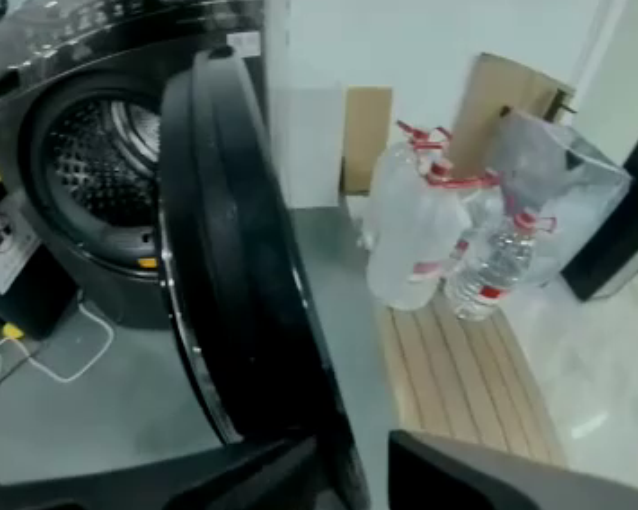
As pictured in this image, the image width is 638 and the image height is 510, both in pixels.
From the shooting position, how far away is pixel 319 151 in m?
1.20

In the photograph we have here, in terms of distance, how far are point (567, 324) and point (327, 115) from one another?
5.318ft

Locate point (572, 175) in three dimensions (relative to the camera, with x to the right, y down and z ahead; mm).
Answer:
(935, -341, 772)

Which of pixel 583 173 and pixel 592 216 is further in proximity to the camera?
pixel 592 216

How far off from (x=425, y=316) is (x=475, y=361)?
26.3cm

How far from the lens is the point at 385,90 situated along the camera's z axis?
42.38 inches

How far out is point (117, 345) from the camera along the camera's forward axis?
76.9 cm

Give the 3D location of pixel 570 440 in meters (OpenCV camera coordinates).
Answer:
(1.025, 0.731, 0.670)

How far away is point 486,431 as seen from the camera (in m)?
0.67

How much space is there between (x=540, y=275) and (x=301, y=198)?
1366 millimetres

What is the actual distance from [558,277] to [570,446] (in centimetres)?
109.3

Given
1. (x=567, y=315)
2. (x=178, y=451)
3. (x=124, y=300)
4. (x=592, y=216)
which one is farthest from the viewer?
(x=567, y=315)

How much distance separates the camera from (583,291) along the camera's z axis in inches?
47.52

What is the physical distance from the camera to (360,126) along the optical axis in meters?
1.18

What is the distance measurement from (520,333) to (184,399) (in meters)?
1.41

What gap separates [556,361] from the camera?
948mm

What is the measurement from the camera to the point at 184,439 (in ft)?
1.97

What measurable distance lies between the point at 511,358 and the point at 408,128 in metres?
0.99

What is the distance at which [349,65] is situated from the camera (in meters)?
1.01

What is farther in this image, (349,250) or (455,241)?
(349,250)

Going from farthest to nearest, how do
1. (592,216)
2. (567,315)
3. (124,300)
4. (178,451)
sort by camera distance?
(567,315), (592,216), (124,300), (178,451)

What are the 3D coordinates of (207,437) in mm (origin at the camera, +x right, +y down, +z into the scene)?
(-313, 477, 610)

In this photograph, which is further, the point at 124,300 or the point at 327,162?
the point at 327,162
